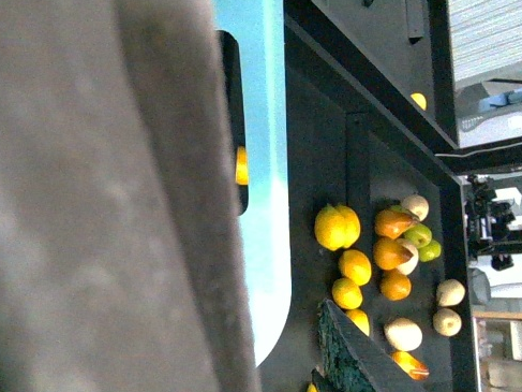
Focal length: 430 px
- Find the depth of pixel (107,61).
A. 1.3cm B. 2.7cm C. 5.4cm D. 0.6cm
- C
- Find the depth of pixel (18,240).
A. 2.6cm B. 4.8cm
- B
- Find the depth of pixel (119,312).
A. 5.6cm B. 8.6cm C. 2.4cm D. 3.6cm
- A
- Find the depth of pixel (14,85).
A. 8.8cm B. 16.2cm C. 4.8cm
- C
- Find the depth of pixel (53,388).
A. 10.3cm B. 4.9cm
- B
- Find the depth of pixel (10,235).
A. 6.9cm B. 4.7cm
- B
